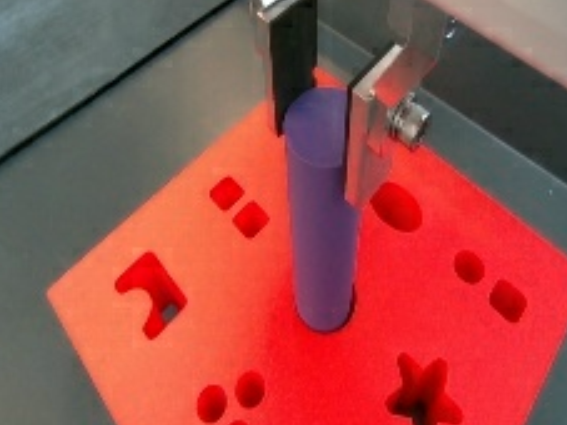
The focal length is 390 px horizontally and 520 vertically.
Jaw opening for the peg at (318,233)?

1.0 in

